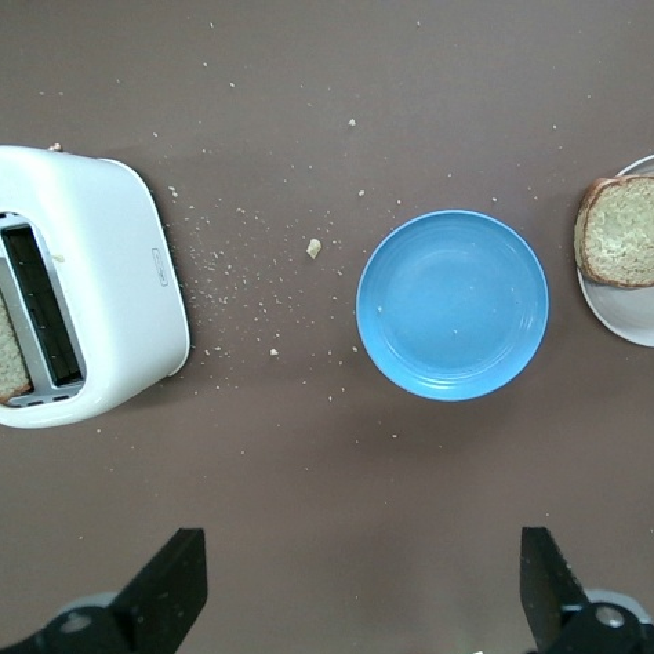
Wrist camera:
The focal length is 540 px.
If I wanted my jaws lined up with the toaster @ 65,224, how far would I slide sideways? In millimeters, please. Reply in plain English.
Seen from the wrist camera, the toaster @ 65,224 is offset from the fingertips by 244 mm to the left.
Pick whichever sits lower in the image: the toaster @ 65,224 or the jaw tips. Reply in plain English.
The jaw tips are lower in the image.
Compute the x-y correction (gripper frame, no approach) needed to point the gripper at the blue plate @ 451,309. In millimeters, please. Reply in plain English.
Aligning the claw with the blue plate @ 451,309 in the gripper's own frame takes 65 mm to the right and 55 mm up.
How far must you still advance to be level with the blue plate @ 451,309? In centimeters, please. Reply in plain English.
The remaining forward travel before the fingers are even with the blue plate @ 451,309 is 41.0 cm.
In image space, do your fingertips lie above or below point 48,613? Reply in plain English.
The fingertips appear above point 48,613 in the photo.
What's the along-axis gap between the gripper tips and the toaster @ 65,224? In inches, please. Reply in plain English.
The remaining forward travel before the fingers are even with the toaster @ 65,224 is 9.8 in.
